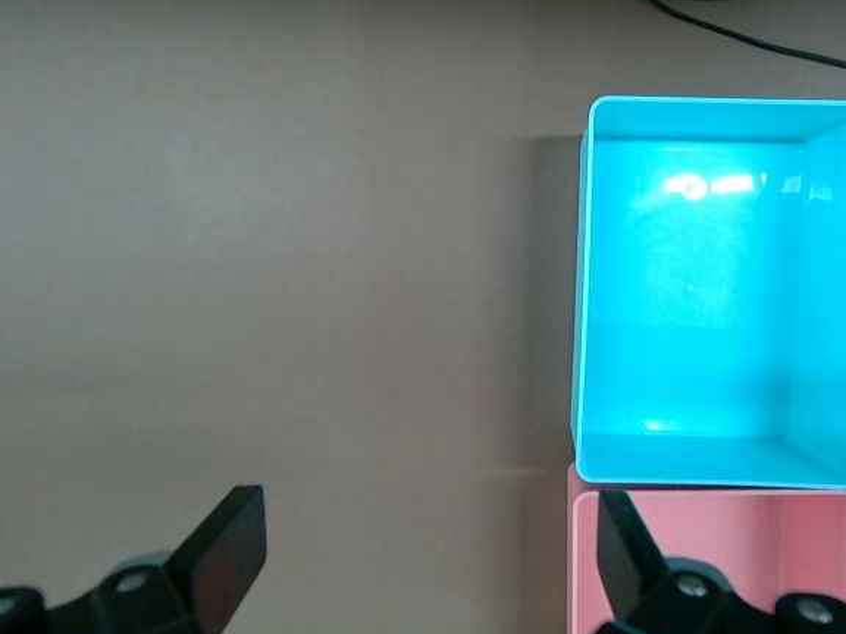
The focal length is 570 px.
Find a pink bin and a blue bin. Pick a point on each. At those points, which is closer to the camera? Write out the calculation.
Pink bin: at (735, 551), depth ≈ 58.2 cm
Blue bin: at (580, 308), depth ≈ 50.8 cm
Comparison: 50.8 < 58.2
Closer: blue bin
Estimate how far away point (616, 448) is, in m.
0.54
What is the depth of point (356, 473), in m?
0.59
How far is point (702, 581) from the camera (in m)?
0.10
